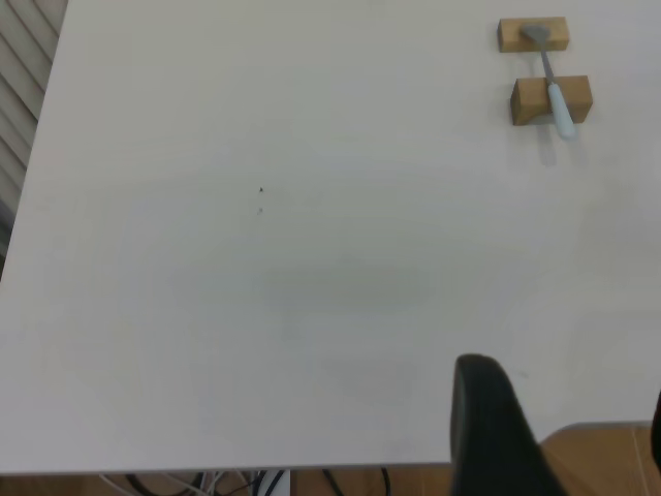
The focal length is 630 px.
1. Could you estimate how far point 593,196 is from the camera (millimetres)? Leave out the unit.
524
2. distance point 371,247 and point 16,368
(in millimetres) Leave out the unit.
292
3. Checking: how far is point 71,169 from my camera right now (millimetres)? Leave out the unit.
567
